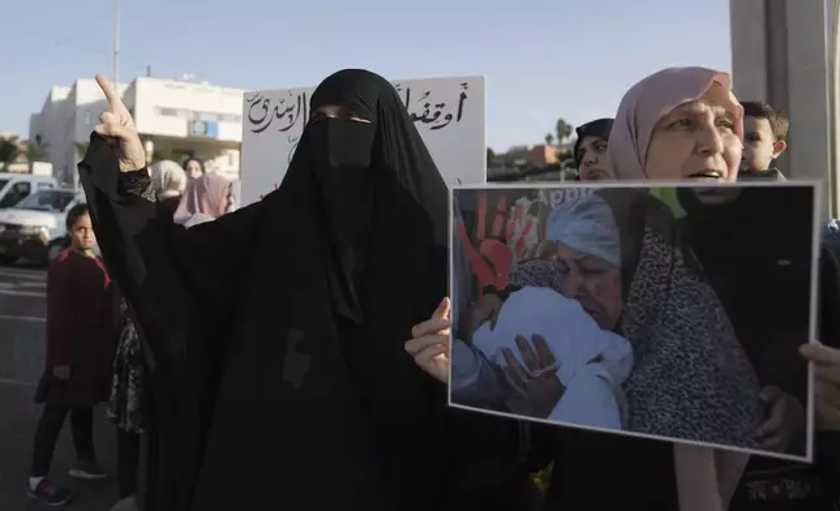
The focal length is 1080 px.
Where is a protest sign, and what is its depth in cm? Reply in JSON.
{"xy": [635, 309], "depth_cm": 157.1}
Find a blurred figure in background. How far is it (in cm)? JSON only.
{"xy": [73, 357], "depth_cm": 397.1}
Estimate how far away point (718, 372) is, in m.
1.511
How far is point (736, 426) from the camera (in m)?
1.498
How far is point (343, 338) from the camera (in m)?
2.100
